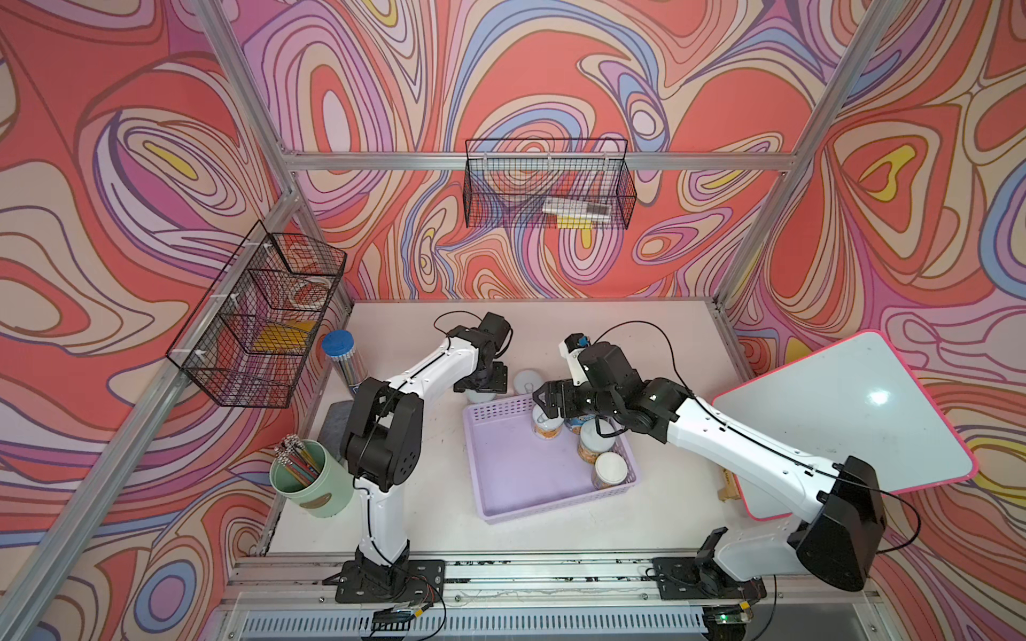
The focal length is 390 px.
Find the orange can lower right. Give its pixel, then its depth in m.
(609, 468), 0.812 m
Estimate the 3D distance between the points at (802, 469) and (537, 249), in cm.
84.0
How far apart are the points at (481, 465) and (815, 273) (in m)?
0.866
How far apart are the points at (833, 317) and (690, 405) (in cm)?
53.7
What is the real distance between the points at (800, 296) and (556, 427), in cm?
65.1
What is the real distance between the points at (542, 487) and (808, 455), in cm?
53.0
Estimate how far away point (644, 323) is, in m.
0.695
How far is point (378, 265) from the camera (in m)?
1.159
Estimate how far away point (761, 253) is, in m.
1.077
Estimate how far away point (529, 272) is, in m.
1.193
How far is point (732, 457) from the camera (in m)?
0.482
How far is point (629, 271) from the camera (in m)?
1.186
